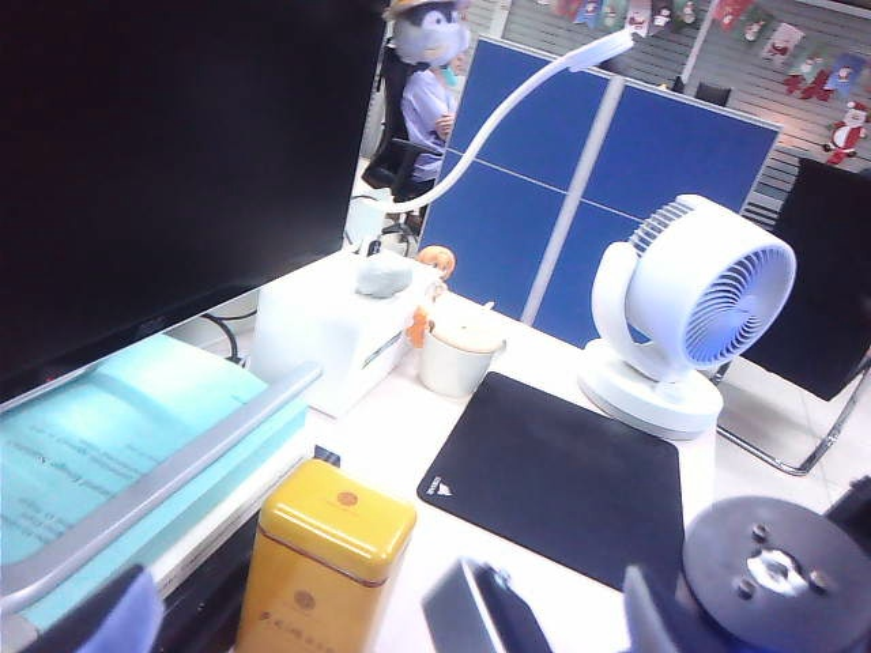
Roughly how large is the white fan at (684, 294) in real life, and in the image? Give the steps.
Physical size ≈ 30.4 cm
Endpoints: (615, 415), (732, 212)
Size in the image = √((732 - 615)² + (415 - 212)²) = 234 px
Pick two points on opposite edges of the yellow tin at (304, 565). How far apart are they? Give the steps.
Physical size ≈ 8.2 cm
Endpoints: (255, 548), (385, 595)
Size in the image = √((385 - 255)² + (595 - 548)²) = 138 px
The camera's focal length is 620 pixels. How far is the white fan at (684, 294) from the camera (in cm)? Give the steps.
Depth = focal length · physical size / size in the image = 620 · 30.4 / 234 = 80.5 cm
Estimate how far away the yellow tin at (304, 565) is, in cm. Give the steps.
Depth = focal length · physical size / size in the image = 620 · 8.2 / 138 = 36.8 cm
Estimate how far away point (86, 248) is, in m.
0.318
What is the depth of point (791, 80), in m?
4.418
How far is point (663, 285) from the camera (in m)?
0.778
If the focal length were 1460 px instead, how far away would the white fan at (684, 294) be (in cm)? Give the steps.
Depth = focal length · physical size / size in the image = 1460 · 30.4 / 234 = 189.7 cm
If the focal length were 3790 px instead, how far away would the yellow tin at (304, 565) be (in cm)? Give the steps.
Depth = focal length · physical size / size in the image = 3790 · 8.2 / 138 = 225.2 cm
